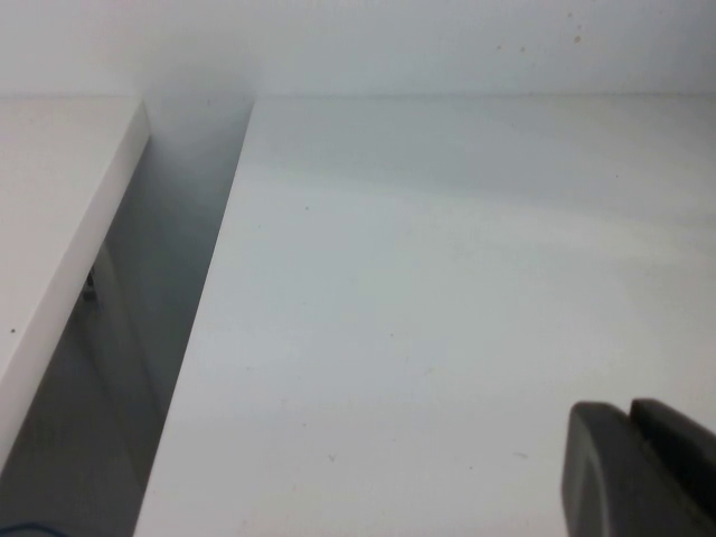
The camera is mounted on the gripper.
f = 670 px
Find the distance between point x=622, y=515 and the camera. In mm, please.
75mm
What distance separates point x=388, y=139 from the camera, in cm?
48.2cm
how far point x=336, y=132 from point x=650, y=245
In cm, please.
22.5cm
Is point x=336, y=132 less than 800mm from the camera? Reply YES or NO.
YES
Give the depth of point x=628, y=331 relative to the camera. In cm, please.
33.8cm
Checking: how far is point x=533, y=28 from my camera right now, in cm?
49.6cm
